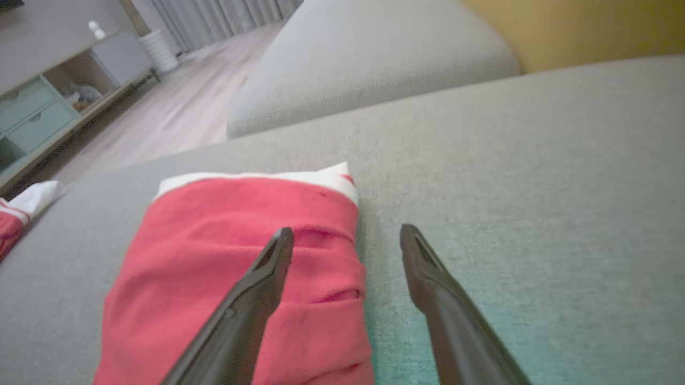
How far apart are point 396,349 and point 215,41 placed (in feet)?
13.401

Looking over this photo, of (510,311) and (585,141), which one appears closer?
(510,311)

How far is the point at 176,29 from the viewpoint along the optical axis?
3.092 metres

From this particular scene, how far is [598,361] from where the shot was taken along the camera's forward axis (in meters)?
0.108

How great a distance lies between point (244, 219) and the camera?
13.8 centimetres

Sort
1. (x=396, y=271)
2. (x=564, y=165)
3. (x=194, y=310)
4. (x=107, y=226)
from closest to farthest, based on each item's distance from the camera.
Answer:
(x=194, y=310), (x=396, y=271), (x=564, y=165), (x=107, y=226)

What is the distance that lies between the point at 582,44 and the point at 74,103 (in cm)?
292.8

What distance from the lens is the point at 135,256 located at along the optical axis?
137 mm

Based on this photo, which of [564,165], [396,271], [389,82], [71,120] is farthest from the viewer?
[71,120]

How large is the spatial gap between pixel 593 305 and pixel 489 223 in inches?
2.44

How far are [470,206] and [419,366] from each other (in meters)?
0.103

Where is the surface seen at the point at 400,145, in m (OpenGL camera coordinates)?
(0.051, 0.061, -0.236)

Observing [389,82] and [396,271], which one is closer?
[396,271]

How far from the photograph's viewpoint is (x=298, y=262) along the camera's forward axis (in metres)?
0.123

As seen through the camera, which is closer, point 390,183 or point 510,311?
point 510,311

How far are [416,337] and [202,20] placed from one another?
4089 millimetres

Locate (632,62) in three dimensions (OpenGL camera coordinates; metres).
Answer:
(0.308, 0.161, -0.260)

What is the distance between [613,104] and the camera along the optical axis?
0.212 metres

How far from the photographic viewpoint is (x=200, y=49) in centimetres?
314.6

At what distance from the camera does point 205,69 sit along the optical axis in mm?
2358

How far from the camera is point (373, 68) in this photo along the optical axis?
17.92 inches

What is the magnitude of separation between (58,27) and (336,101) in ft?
10.000

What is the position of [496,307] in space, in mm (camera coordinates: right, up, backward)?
(76, -47, -131)
